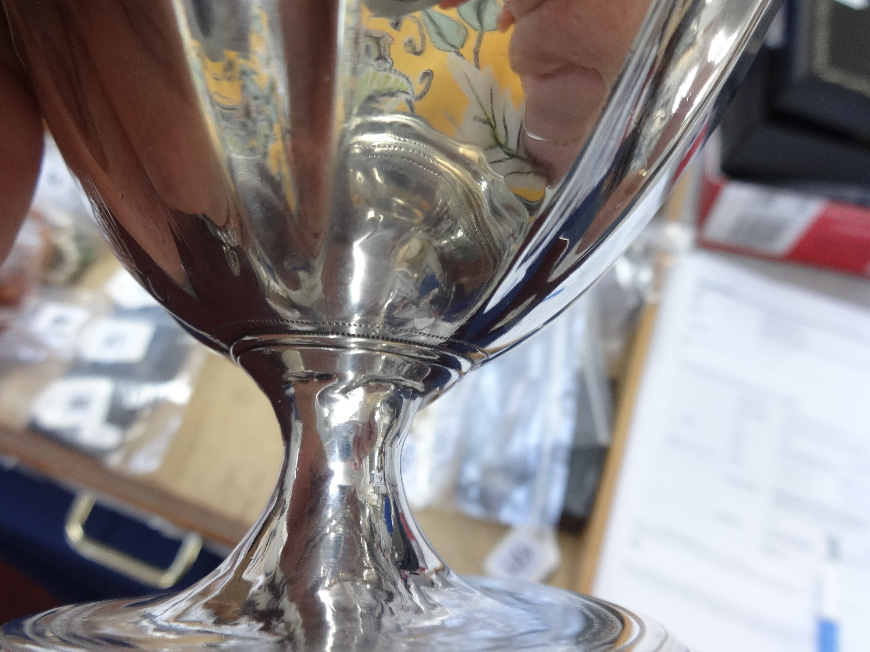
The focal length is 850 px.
What's the z-distance of point (452,501) from the camera (millimeters)?
Answer: 339 millimeters
What's the z-distance of the white tag with text @ (525,554) from the camera (millimeters)?
Answer: 324 millimeters
What's the z-distance of the paper price tag @ (78,411) from the camera (millimeters)?
Answer: 357 millimeters
What's the z-distance of the barcode label from the camera (millimeters)?
Answer: 404 millimeters
What's the z-distance of point (124,367) from the camera (millimeters)?
Answer: 381 millimeters
What's the z-distance of point (386,551) from the camera (millimeters)?
Answer: 175 millimeters
